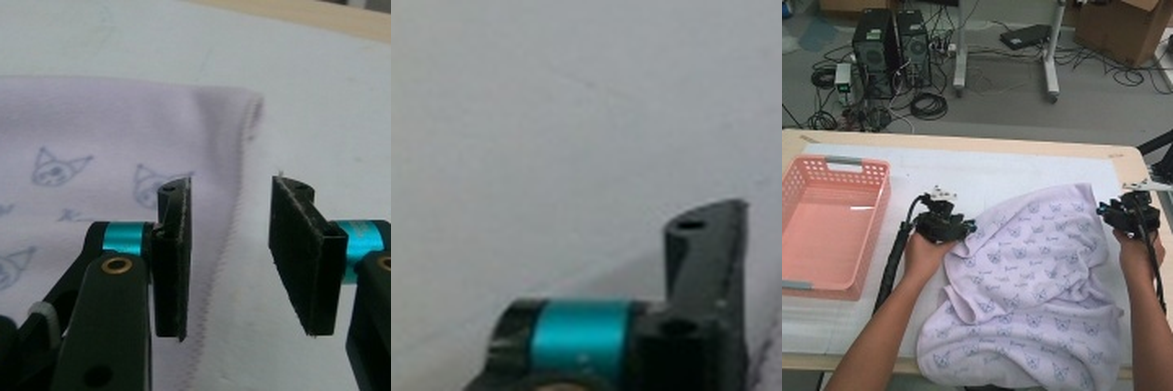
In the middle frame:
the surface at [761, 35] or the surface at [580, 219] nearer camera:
the surface at [580, 219]
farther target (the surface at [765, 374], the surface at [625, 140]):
the surface at [625, 140]
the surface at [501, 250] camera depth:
117mm
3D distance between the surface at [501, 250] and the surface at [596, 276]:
13mm
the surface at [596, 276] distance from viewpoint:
115mm
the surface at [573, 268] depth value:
116mm
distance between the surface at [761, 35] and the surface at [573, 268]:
57mm
